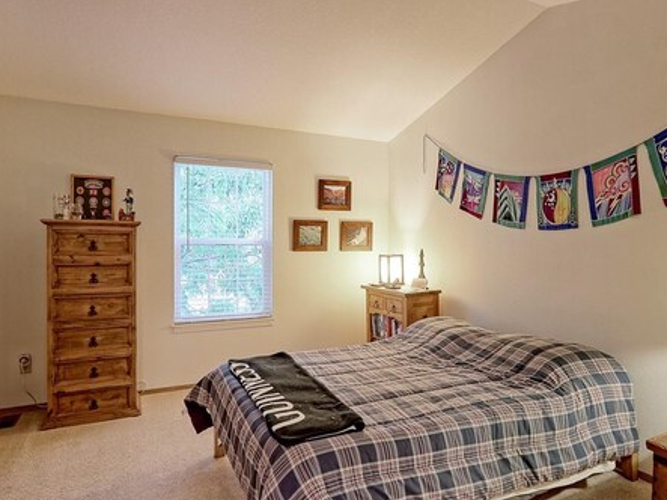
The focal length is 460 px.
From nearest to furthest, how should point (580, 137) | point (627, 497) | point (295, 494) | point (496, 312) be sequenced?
1. point (295, 494)
2. point (627, 497)
3. point (580, 137)
4. point (496, 312)

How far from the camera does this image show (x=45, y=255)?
11.8 feet

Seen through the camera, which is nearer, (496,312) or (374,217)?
(496,312)

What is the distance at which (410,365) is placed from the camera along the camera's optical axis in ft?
8.82

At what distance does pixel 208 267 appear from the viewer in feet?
13.9

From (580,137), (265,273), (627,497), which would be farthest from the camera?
(265,273)

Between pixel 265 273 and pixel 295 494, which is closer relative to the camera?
pixel 295 494

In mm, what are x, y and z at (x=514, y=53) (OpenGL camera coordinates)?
(1263, 1368, -3086)

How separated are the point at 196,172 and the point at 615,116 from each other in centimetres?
324

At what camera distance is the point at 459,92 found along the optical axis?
11.9 feet

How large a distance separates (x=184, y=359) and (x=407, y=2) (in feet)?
10.7

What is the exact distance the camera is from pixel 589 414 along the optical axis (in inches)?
82.6

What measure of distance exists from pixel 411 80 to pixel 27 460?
139 inches

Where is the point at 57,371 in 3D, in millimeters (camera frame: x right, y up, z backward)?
(-1841, -823, -3378)

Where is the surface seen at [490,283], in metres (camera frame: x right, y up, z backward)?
(1.19, -0.26, -3.38)

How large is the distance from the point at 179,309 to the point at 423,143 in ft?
8.52

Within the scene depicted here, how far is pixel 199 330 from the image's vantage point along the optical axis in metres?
4.17

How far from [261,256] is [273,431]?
271cm

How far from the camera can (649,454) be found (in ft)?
7.57

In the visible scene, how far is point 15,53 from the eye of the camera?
311cm

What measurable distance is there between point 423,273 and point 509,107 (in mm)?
1621

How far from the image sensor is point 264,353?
439 cm
